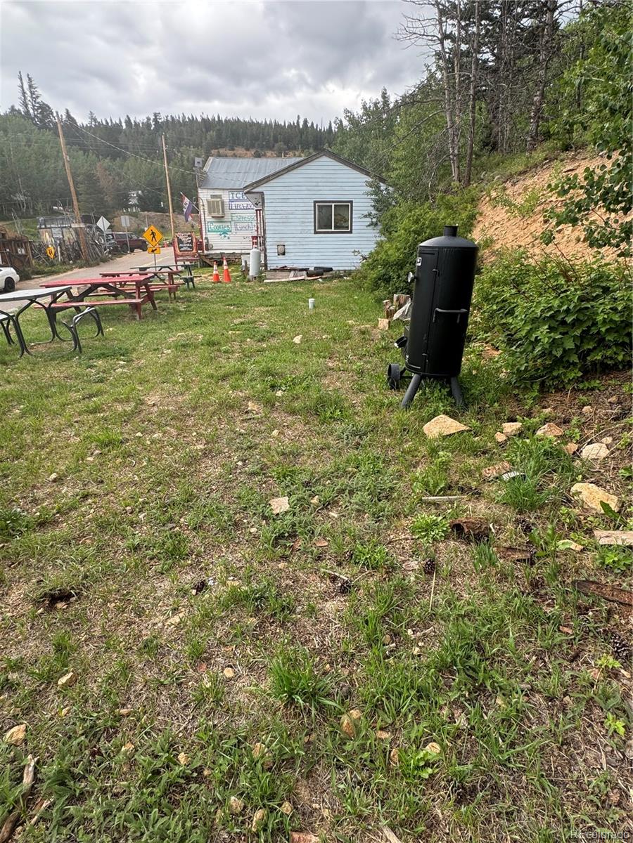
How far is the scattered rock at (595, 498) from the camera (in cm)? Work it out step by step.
Edges: (572, 486), (618, 511)
Actual size ≈ 28.5 cm
Size in pixels = sqrt((618 - 572)^2 + (511 - 486)^2) = 52 px
Focal length ≈ 420 px
Depth = focal length * actual size / size in pixels = 420 * 28.5 / 52 = 230.2 cm
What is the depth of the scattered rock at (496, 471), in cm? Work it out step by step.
Edges: (482, 476), (510, 465)
Actual size ≈ 20.3 cm
Size in pixels = sqrt((510 - 482)^2 + (476 - 465)^2) = 30 px
Depth = focal length * actual size / size in pixels = 420 * 20.3 / 30 = 284.2 cm
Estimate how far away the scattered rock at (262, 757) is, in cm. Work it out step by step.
Edges: (253, 746), (273, 765)
Actual size ≈ 9.3 cm
Size in pixels = sqrt((273 - 253)^2 + (765 - 746)^2) = 28 px
Depth = focal length * actual size / size in pixels = 420 * 9.3 / 28 = 139.5 cm
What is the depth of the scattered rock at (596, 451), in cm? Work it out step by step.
Edges: (580, 452), (609, 451)
Actual size ≈ 18.6 cm
Size in pixels = sqrt((609 - 580)^2 + (452 - 451)^2) = 29 px
Depth = focal length * actual size / size in pixels = 420 * 18.6 / 29 = 269.4 cm
